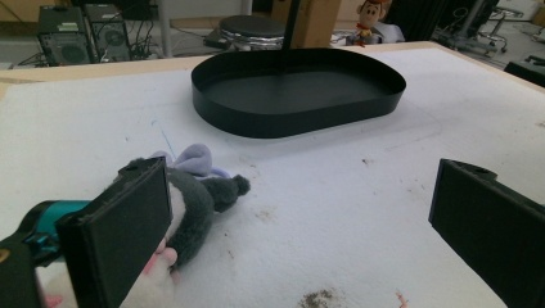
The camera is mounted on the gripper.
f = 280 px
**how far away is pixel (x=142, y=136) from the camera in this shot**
Roughly 26.7 cm from the viewpoint.

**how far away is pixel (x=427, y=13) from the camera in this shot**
Roughly 180.8 cm from the viewpoint.

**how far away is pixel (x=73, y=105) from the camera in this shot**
Roughly 29.1 cm from the viewpoint.

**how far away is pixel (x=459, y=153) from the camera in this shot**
Roughly 32.3 cm from the viewpoint.

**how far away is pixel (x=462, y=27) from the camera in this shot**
Roughly 291.3 cm from the viewpoint.

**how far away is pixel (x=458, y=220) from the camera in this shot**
Roughly 8.3 cm from the viewpoint.

